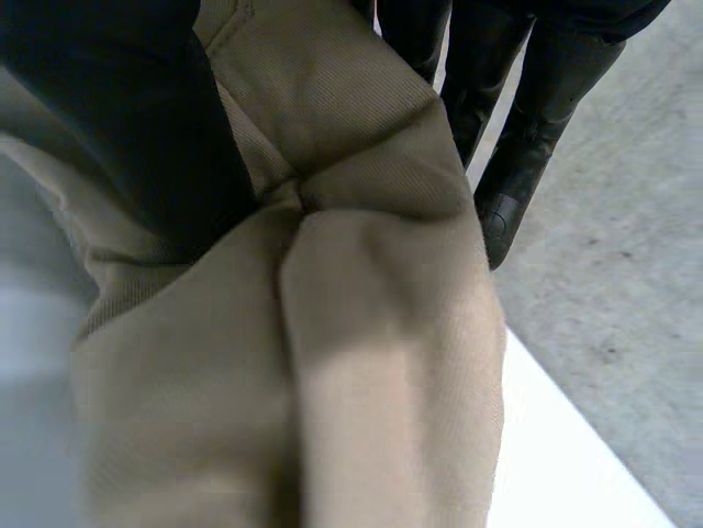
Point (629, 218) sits 52 cm from the camera.
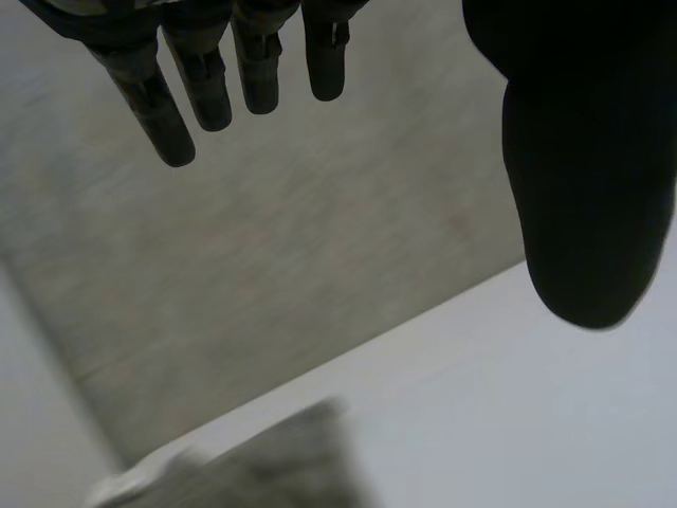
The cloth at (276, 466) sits 38 cm from the camera.
